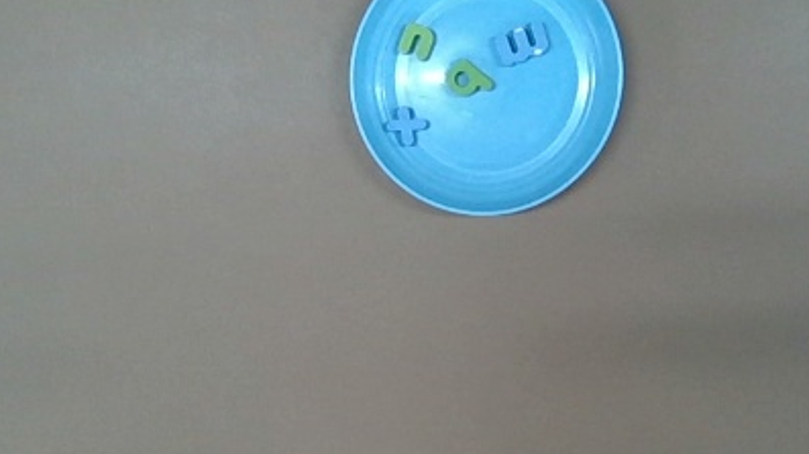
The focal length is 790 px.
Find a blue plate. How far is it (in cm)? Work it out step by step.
Pixel: (567, 135)
Edge pixels: (351, 76), (624, 76)
Size in the image = 624 - 351 = 273 px
True size ≈ 20.0 cm
Distance from the camera = focal length * true size / size in the image = 790 * 20.0 / 273 = 57.9 cm
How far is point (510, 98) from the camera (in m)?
0.595
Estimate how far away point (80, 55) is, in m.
0.622
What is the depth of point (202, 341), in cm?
65.6
